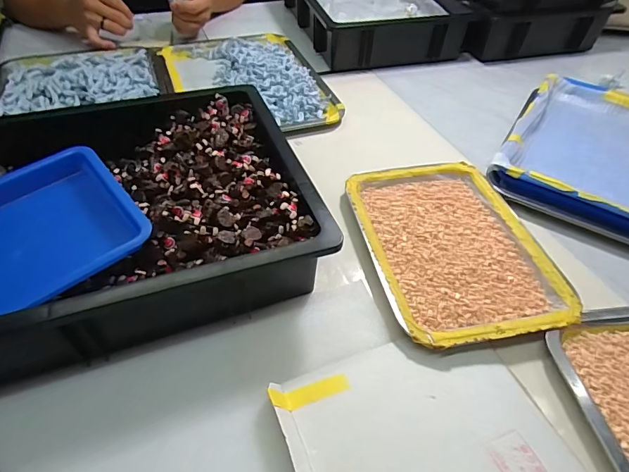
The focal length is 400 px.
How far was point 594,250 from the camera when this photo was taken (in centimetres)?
48.1

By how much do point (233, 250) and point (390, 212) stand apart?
214mm

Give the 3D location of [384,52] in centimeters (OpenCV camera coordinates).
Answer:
(13.4, -35.1, 77.3)

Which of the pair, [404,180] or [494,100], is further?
[494,100]

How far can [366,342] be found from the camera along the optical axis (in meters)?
0.381

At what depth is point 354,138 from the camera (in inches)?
25.44

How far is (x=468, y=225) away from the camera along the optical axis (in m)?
0.486

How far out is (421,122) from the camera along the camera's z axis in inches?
26.83

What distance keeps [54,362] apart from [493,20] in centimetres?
88.0

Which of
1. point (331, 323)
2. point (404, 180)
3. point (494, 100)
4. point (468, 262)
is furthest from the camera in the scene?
point (494, 100)

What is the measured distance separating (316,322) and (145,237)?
180 millimetres

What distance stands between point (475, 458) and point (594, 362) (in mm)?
155

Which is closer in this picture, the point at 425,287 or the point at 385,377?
the point at 385,377

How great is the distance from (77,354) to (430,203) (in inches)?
16.23

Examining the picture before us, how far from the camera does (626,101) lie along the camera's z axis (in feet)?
2.192

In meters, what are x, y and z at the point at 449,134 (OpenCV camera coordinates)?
(0.225, -0.169, 0.672)

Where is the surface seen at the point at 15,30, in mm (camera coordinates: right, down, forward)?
(-659, -451, 890)

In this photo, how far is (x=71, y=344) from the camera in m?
0.323

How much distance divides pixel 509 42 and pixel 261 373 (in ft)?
2.694

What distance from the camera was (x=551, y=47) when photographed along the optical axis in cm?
84.5

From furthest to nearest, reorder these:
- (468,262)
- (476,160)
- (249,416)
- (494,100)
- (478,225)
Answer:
(494,100), (476,160), (478,225), (468,262), (249,416)

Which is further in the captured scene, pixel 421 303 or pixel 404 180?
pixel 404 180

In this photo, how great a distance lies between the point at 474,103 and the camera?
0.722 metres
